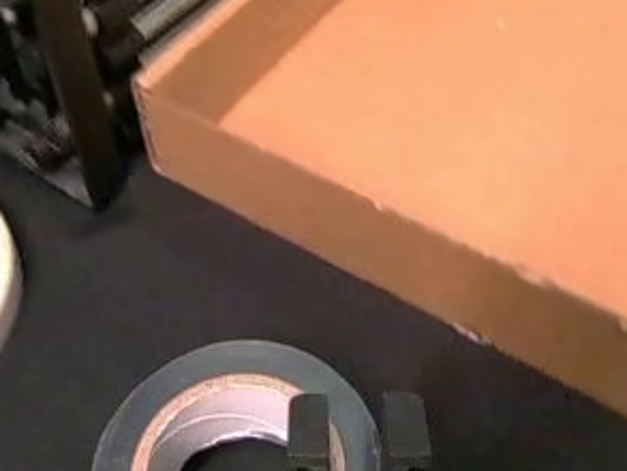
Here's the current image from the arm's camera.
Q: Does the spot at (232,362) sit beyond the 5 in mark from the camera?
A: Yes.
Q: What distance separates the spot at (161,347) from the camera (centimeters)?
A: 24.1 cm.
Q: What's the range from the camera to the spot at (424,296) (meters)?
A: 0.240 m.
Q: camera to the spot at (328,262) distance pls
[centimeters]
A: 25.8 cm.
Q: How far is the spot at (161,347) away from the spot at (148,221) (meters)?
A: 0.047 m.
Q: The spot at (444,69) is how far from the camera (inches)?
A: 12.2 in.
